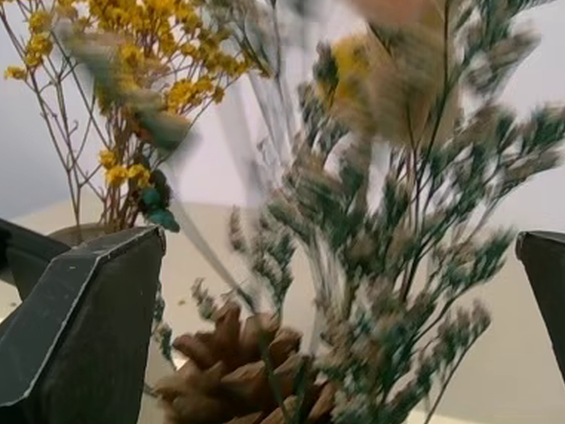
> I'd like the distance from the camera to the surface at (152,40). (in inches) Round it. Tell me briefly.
Close to 11in.
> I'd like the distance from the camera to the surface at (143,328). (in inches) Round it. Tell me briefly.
Close to 4in.
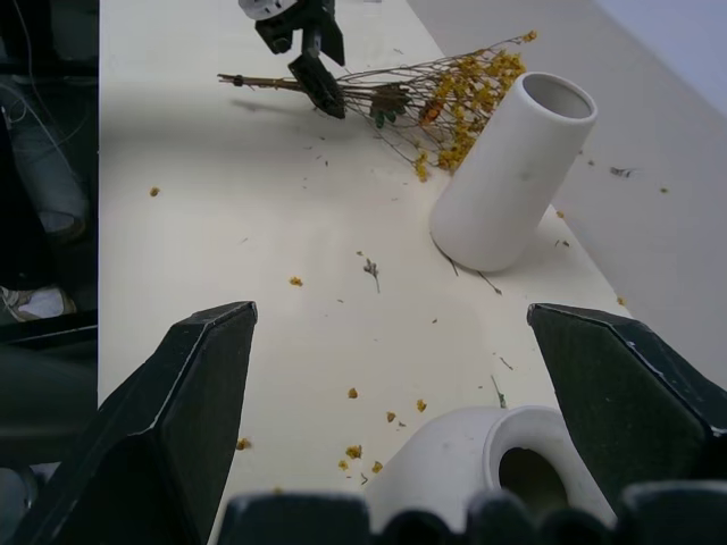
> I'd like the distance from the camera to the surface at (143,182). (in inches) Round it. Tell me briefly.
Close to 14in.
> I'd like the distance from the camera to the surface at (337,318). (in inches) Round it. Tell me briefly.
Close to 12in.
